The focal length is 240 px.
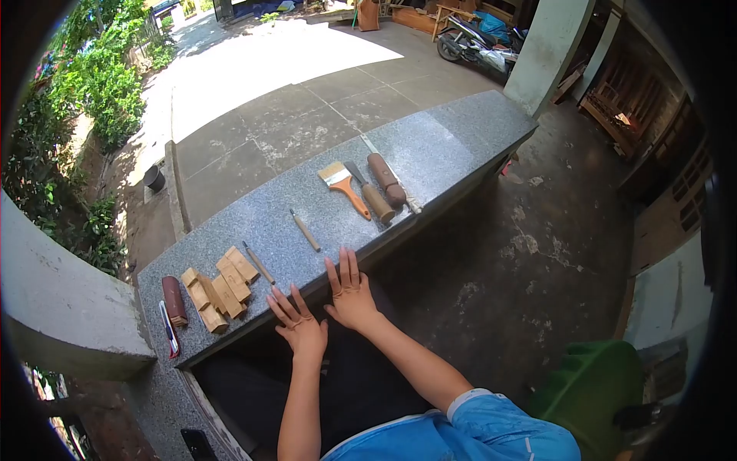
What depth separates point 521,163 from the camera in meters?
1.570

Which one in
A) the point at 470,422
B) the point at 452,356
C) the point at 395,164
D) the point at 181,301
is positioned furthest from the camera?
the point at 452,356

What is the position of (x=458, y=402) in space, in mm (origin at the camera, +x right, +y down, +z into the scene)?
(157, 281, 291)

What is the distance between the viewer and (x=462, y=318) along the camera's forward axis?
1021 millimetres

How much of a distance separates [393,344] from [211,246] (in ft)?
1.518

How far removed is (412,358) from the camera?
1.201ft

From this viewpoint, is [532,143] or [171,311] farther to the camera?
[532,143]

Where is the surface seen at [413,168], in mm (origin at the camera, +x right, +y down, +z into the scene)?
(135, -170, 616)

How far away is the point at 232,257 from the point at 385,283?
0.758m

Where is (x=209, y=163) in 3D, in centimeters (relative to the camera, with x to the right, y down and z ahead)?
(-132.6, -58.6, 167.2)

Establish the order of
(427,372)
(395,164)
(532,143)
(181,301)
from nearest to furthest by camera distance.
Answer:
1. (427,372)
2. (181,301)
3. (395,164)
4. (532,143)

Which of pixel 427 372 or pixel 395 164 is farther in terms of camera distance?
pixel 395 164

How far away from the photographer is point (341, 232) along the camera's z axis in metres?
0.520

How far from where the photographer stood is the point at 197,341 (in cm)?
38.6

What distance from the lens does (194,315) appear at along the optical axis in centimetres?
40.9

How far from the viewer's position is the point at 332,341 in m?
0.486

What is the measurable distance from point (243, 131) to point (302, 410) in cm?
228.2

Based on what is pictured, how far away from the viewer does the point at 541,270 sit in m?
1.157

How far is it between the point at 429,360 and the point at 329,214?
0.376 metres

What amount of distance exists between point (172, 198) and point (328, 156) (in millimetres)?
1528

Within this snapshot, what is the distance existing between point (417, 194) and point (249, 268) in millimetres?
434

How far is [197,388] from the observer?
1.228 feet

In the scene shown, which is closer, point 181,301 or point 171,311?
point 171,311
